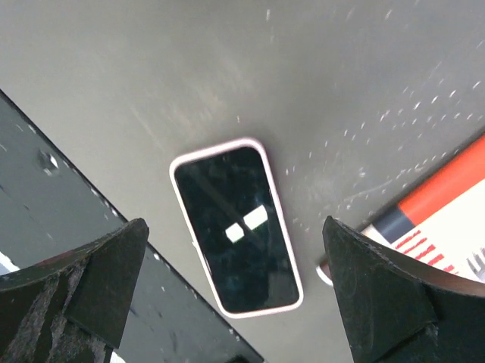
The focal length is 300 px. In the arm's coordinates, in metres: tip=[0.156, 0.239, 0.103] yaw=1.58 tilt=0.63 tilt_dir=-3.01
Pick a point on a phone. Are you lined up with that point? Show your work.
Phone: pixel (223, 181)
Going straight down, the gripper lands at: (245, 185)
Error right in the picture ≈ -0.017 m
Error up in the picture ≈ 0.002 m
Picture right, in the arm's axes = (cos(yaw), sin(yaw)) = (cos(1.58), sin(1.58)) = (-0.009, 1.000)
Picture up, in the arm's axes = (-sin(yaw), cos(yaw)) = (-1.000, -0.009)
Move = error right · picture right + error up · picture up = -0.017 · (-0.009, 1.000) + 0.002 · (-1.000, -0.009) = (-0.002, -0.017) m
Target = tip + move = (0.156, 0.239) + (-0.002, -0.017) = (0.154, 0.222) m
Distance to move = √((-0.002)² + (-0.017)²) = 0.017 m
Lined up (within 0.02 m)? 0.017 < 0.02, so yes
